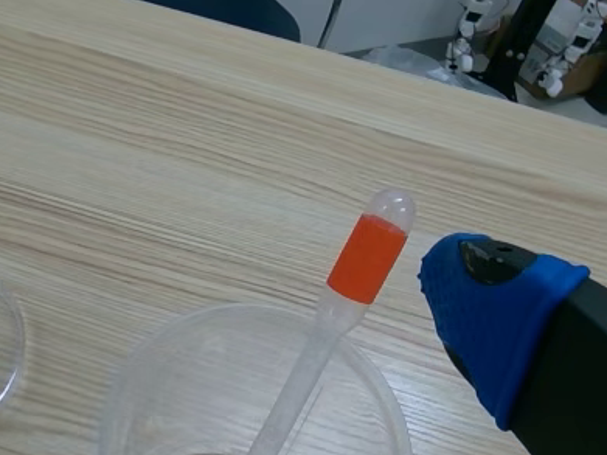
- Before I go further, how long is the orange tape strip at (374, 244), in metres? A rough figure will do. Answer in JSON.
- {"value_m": 0.02}
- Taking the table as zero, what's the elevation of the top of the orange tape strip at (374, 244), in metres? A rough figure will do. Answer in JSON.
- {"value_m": 0.13}
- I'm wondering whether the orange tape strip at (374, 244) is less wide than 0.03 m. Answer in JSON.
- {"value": true}
